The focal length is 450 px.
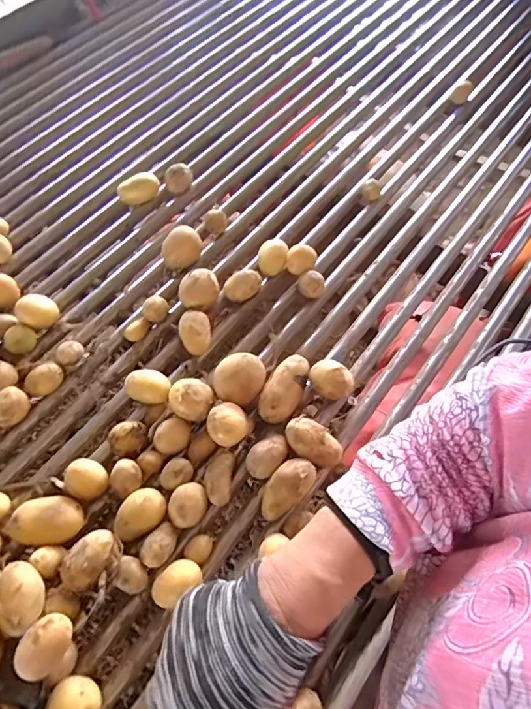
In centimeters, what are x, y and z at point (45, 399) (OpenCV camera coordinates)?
(-24.0, 4.9, 49.3)

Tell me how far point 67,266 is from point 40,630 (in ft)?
1.336

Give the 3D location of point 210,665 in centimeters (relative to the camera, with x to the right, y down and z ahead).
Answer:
(-3.2, 17.9, 26.1)

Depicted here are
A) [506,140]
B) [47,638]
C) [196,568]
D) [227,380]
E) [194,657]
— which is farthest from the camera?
[506,140]

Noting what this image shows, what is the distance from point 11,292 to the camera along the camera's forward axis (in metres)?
0.534

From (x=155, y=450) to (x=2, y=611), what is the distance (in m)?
0.176

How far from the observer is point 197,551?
0.415 meters

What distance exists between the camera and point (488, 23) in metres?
0.793

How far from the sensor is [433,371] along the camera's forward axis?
512 mm

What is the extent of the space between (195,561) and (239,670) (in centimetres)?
16.3

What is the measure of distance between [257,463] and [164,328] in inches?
7.80

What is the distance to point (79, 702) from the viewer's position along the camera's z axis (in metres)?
0.357

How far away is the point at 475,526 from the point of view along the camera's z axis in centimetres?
30.2

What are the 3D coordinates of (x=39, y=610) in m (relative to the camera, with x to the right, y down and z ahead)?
(-0.186, 0.210, 0.372)

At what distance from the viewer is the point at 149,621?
40.1 centimetres

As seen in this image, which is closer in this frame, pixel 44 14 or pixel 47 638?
pixel 47 638

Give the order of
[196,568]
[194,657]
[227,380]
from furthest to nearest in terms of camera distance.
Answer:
[227,380] > [196,568] > [194,657]

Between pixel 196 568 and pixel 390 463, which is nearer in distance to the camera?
pixel 390 463

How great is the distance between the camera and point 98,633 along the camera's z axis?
15.93 inches

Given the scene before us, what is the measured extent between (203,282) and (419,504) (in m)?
0.343

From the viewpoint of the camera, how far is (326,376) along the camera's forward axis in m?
0.472

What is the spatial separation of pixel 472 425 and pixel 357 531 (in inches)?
3.84

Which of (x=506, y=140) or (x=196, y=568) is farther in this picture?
(x=506, y=140)
